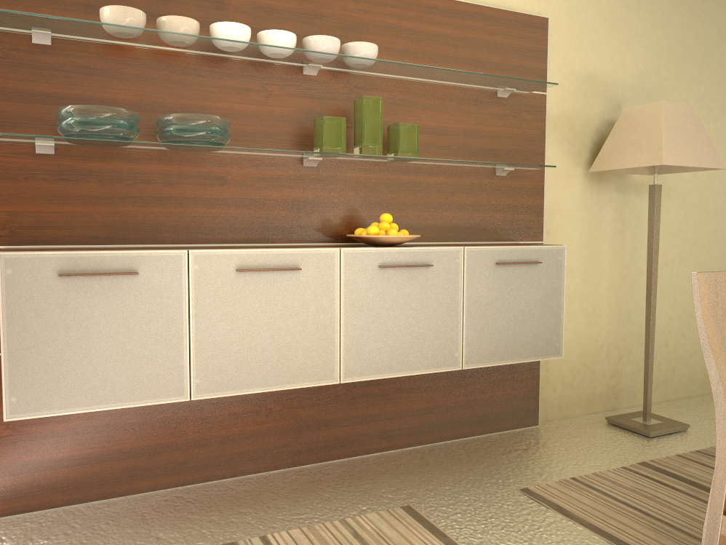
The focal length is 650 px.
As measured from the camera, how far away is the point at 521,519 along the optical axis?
8.16 ft

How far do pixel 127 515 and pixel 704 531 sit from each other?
2010 mm

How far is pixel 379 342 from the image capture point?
2770 millimetres

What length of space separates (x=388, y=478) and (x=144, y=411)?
3.60 ft

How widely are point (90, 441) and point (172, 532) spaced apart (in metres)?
0.54

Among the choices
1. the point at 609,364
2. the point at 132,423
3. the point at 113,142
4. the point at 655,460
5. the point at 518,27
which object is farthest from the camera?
the point at 609,364

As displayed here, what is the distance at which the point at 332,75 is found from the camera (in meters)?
2.96

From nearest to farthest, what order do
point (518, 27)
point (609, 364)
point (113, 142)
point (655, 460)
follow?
point (113, 142), point (655, 460), point (518, 27), point (609, 364)

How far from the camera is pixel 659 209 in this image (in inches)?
140

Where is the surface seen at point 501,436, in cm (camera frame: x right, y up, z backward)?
(74, -88, -346)

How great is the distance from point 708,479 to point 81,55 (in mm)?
3194

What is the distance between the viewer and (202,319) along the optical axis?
2430 millimetres

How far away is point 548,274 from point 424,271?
2.35 ft

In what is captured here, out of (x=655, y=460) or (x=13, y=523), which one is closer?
(x=13, y=523)

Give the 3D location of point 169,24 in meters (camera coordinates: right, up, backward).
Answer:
(-0.74, 0.94, -2.45)

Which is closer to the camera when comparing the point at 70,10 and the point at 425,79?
the point at 70,10

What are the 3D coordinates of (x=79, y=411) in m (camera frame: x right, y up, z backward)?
(-0.99, -0.49, -2.26)

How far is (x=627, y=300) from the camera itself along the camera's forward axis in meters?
3.95

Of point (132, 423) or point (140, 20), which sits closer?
point (140, 20)

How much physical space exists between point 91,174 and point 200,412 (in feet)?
3.57

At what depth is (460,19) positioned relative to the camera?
3.24m

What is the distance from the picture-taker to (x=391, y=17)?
10.1ft

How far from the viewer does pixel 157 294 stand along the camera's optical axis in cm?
235
